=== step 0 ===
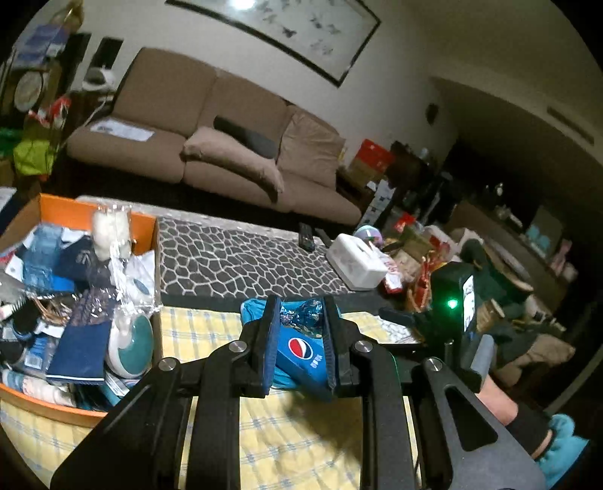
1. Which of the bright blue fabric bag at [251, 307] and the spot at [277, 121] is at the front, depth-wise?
the bright blue fabric bag at [251, 307]
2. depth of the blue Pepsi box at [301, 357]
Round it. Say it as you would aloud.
thirty-two centimetres
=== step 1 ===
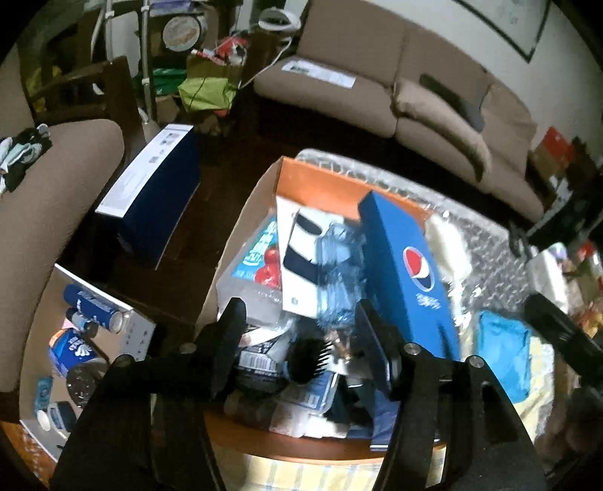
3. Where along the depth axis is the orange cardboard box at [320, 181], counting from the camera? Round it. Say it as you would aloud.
twenty-nine centimetres
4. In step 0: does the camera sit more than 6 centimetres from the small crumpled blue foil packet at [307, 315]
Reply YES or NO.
YES
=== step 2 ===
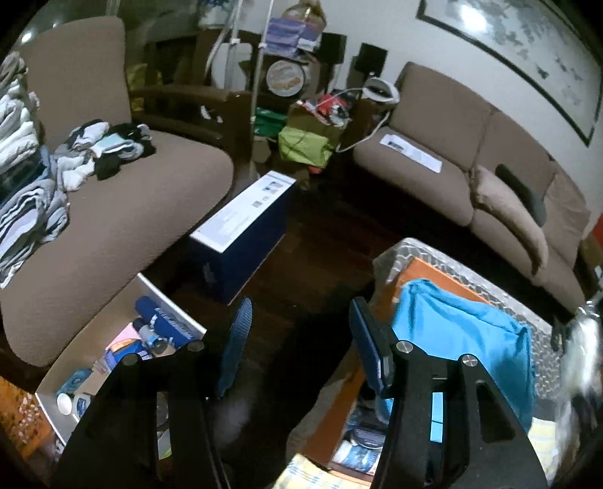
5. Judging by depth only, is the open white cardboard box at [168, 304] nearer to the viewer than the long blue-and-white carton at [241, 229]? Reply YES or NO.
YES
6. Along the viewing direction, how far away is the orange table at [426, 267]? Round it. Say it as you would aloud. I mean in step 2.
thirty-one centimetres
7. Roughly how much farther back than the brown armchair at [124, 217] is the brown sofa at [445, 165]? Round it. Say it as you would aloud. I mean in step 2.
sixty-seven centimetres
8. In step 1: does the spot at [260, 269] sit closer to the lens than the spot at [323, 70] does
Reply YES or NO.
YES
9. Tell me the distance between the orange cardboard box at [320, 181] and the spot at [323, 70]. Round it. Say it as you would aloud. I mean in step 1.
ninety-three centimetres
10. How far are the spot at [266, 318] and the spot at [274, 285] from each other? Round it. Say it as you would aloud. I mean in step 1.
three centimetres
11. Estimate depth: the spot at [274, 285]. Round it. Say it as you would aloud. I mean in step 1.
seventeen centimetres
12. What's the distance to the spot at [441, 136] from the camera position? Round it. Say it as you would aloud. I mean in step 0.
two hundred ninety-one centimetres
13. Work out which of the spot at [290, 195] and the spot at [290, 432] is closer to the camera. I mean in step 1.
the spot at [290, 432]
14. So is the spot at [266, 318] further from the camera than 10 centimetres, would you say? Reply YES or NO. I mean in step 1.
YES
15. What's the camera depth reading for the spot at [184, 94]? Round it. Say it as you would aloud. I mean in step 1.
eighty-one centimetres
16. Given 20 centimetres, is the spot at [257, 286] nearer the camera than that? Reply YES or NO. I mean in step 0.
NO
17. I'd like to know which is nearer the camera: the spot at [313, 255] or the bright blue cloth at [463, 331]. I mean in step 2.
the bright blue cloth at [463, 331]
